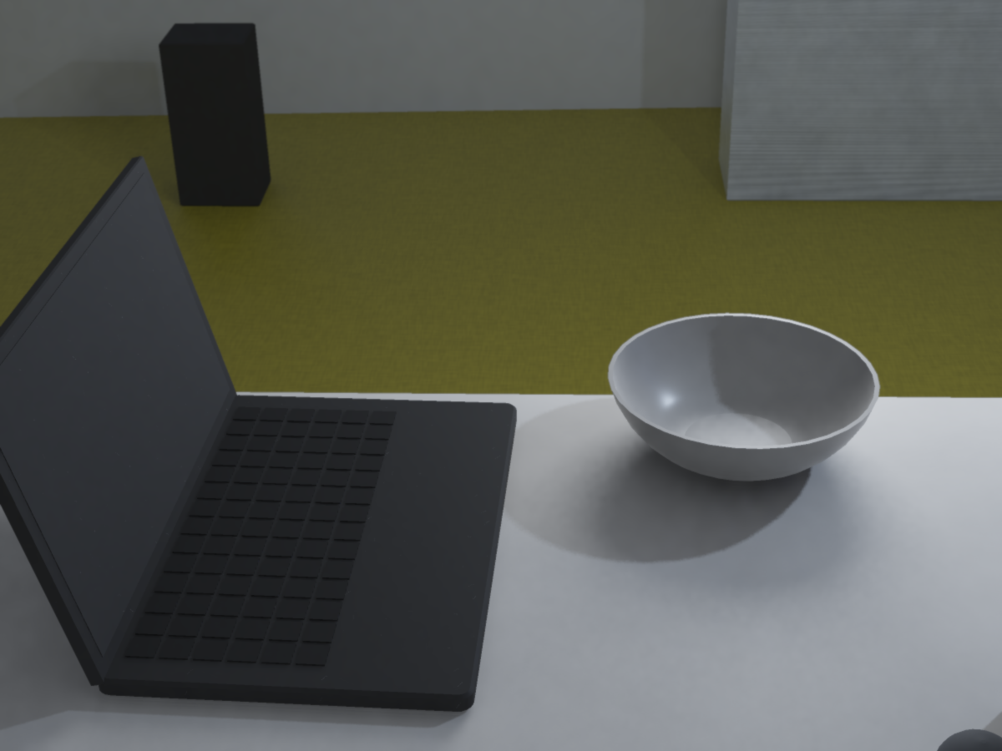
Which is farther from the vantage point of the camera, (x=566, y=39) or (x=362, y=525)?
(x=566, y=39)

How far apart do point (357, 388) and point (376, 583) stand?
60.22 inches

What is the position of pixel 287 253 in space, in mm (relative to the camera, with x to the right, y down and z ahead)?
(-396, -227, 2842)

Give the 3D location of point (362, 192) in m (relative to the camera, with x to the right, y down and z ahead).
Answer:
(-0.279, -0.369, 3.083)

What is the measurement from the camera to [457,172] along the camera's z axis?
316.4cm

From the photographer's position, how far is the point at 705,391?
1.072 metres

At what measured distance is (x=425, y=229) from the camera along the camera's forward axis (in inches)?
114.98

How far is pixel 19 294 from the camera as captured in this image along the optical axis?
8.914ft

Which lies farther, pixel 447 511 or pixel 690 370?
pixel 690 370

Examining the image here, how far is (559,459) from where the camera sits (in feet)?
3.353

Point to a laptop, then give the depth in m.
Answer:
[235, 496], 0.968 m

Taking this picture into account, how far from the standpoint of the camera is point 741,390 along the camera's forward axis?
1.073m

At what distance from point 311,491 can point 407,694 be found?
0.660ft

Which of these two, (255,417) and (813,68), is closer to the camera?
(255,417)

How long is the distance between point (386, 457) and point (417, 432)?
36 millimetres

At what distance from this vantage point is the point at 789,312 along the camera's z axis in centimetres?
260.2

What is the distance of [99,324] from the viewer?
2.924 feet

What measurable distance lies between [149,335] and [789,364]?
43.6 centimetres
